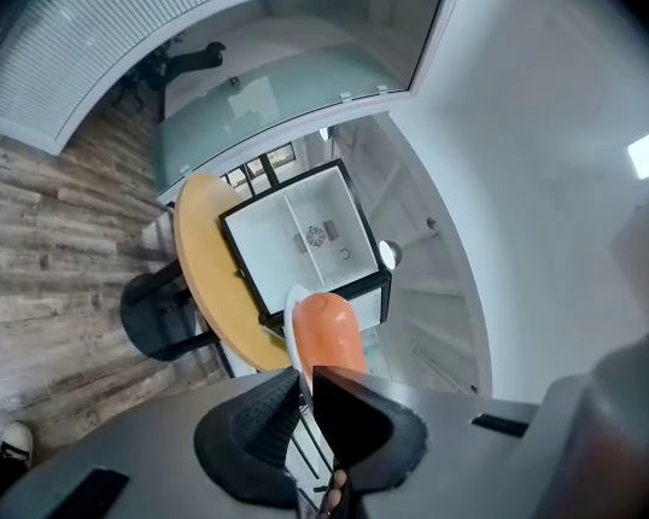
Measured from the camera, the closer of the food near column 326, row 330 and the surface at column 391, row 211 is the food near column 326, row 330.
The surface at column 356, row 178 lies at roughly 411 centimeters from the camera.
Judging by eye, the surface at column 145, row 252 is 86 centimeters from the camera.
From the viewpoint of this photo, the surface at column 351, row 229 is 75 centimeters away.
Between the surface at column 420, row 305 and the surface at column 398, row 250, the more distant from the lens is the surface at column 420, row 305.
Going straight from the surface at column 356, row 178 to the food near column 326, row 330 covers 451 centimeters.
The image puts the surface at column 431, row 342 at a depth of 404 centimeters.
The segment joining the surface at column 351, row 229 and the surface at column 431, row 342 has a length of 473 centimeters.
